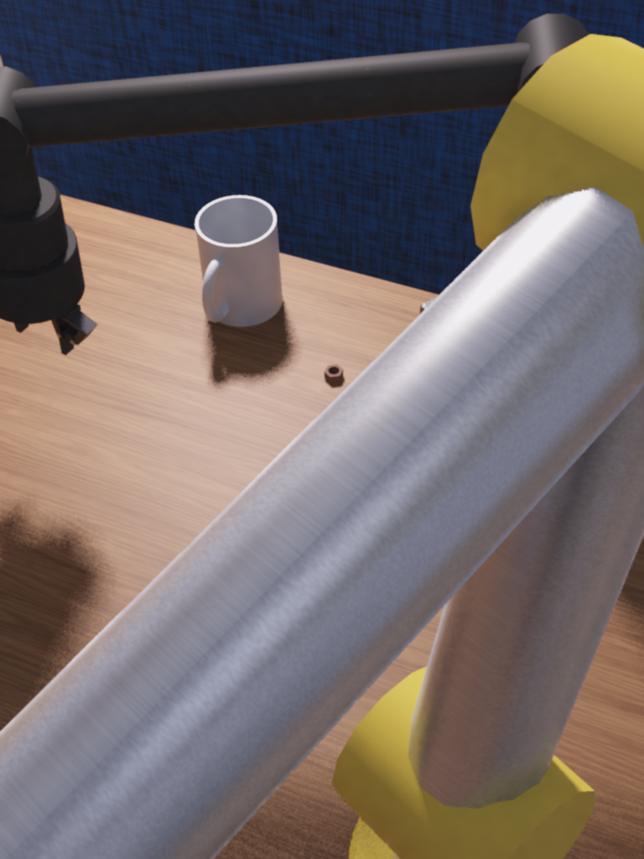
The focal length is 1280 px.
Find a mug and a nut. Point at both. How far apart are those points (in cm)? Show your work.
Mug: pixel (239, 268), depth ≈ 121.6 cm
Nut: pixel (334, 370), depth ≈ 122.0 cm
Gap in the image plane ≈ 13.2 cm
Depth gap = 122.0 - 121.6 = 0.4 cm
Total distance = √(gap in the image plane² + depth gap²) = √(13.2² + 0.4²) = 13.2 cm
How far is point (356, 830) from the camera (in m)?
0.874
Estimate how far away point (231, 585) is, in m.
0.435
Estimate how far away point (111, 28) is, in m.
1.664
